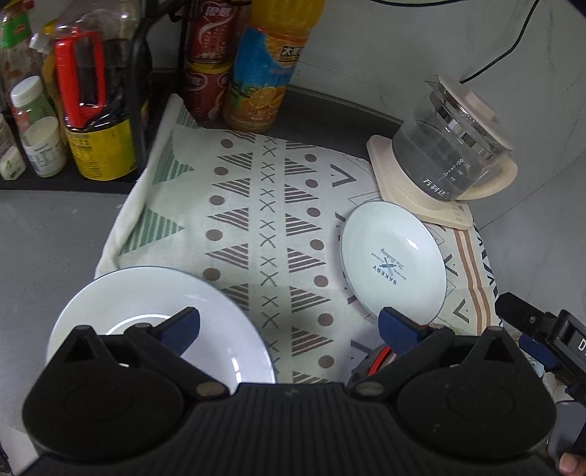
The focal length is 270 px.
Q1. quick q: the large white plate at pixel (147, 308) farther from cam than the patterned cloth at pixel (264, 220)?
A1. no

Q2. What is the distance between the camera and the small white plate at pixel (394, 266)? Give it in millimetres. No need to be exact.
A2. 348

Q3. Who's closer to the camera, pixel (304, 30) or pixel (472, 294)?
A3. pixel (304, 30)

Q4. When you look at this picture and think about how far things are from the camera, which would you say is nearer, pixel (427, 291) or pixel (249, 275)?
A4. pixel (249, 275)

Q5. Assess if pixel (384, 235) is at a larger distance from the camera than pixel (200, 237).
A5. yes

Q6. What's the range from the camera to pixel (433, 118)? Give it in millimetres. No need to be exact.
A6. 300

